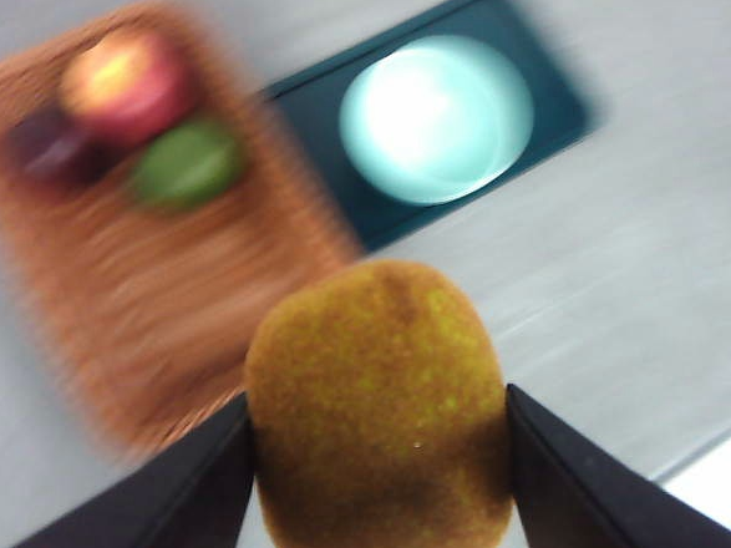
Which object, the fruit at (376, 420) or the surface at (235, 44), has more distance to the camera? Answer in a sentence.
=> Comparing how far the fruit at (376, 420) and the surface at (235, 44) are from the camera, the farther is the surface at (235, 44).
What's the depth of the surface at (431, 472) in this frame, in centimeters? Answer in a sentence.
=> Along the camera's viewing axis, the surface at (431, 472) is 9.9 cm out.
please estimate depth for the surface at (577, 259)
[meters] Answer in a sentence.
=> In camera coordinates, the surface at (577, 259) has a depth of 0.452 m.
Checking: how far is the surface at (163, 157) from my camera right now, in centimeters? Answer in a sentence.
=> Measured from the camera, the surface at (163, 157) is 39.1 cm away.
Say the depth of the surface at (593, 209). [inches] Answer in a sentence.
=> From the viewpoint of this photo, the surface at (593, 209) is 18.2 in away.
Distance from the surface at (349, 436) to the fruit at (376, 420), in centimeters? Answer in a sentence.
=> The distance from the fruit at (376, 420) to the surface at (349, 436) is 0.6 cm.
